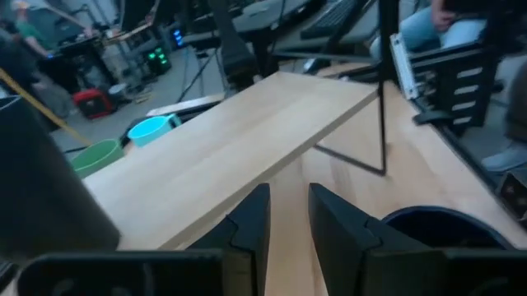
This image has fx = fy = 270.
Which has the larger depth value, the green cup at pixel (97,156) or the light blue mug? light blue mug
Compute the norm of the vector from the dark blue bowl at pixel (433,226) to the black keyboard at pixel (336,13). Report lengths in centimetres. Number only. 92.0
